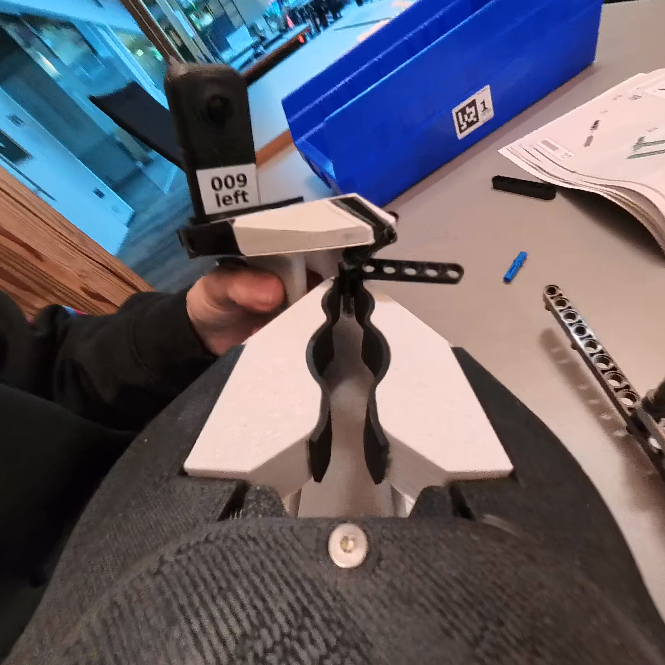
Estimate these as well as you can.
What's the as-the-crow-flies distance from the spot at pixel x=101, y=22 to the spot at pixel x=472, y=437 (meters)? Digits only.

7.092

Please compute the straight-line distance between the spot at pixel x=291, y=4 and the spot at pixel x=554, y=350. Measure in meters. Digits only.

6.330

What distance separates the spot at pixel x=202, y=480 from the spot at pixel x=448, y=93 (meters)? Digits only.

0.345

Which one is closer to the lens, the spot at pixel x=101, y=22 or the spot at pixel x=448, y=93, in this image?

spot at pixel x=448, y=93

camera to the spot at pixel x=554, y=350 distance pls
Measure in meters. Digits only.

0.171

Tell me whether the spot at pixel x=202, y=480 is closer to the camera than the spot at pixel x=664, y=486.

Yes

